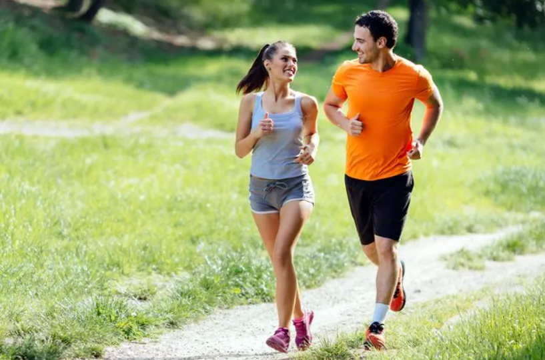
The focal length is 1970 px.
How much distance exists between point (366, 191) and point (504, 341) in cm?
250

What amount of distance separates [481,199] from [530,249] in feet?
22.7

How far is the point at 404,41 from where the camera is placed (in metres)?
68.2

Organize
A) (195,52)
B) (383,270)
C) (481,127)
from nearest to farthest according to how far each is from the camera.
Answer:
(383,270) → (481,127) → (195,52)

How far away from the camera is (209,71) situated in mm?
52437

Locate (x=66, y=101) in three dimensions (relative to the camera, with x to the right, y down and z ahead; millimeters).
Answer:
(-3931, -1507, 37594)

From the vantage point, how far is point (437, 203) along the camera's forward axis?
27.8m

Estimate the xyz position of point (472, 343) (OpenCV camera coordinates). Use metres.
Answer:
(1.15, 0.94, 11.34)

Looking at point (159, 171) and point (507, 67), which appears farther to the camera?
point (507, 67)

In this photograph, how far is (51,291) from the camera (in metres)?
15.3

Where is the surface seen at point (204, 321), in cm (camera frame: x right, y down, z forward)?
(-54, 113, 1569)

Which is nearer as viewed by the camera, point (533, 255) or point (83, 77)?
point (533, 255)

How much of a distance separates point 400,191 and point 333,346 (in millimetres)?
1531

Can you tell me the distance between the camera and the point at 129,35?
61.9 metres

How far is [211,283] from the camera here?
666 inches

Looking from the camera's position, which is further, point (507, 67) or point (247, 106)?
point (507, 67)

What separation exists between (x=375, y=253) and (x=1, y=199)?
7202 millimetres

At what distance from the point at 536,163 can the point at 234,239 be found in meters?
15.0

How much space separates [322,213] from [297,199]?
11.9 metres

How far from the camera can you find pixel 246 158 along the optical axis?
2995cm

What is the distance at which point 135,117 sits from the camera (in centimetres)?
3862

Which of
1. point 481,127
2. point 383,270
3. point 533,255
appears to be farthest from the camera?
point 481,127

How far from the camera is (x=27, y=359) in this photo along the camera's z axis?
12.4 m
